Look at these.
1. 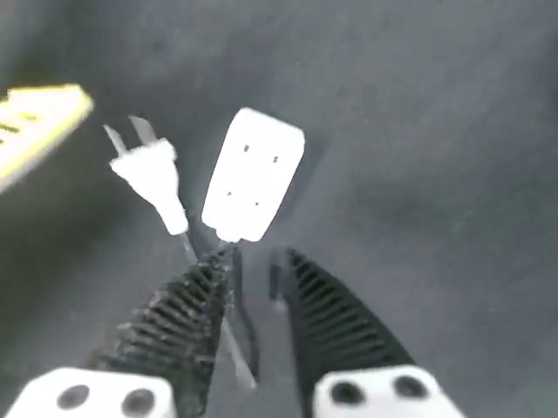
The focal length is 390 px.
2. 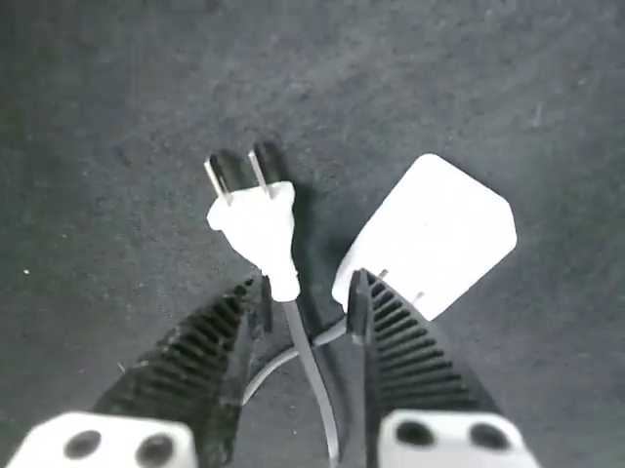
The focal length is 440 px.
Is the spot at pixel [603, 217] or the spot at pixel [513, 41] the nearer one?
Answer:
The spot at pixel [513, 41] is closer to the camera.
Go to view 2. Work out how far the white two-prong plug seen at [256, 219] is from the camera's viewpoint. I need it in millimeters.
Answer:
The camera is 128 millimeters from the white two-prong plug seen at [256, 219].
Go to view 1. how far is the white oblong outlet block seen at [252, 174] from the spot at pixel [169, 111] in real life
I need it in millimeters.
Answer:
44 millimeters
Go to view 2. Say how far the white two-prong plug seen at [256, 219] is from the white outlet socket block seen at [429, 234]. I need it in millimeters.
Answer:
I get 52 millimeters.
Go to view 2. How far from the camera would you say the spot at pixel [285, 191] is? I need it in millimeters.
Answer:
I'd estimate 127 millimeters.
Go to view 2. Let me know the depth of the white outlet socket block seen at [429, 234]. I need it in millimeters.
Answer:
Around 132 millimeters.
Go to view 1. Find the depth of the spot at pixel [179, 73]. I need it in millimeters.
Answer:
It's roughly 161 millimeters from the lens.
